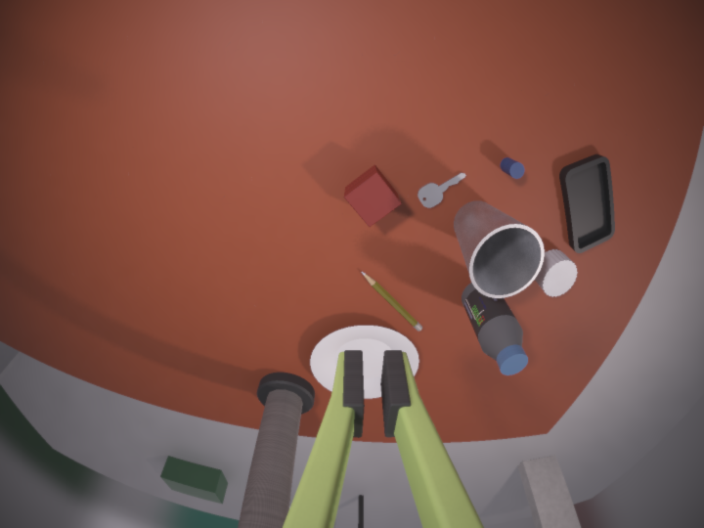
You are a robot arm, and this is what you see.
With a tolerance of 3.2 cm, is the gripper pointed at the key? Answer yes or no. No.
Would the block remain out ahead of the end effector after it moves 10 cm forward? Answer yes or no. Yes.
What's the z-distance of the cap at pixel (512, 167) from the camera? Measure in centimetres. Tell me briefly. 27.7 cm.
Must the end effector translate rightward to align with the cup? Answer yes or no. Yes.
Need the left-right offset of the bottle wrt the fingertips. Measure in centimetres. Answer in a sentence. It comes to 13.5 cm right.
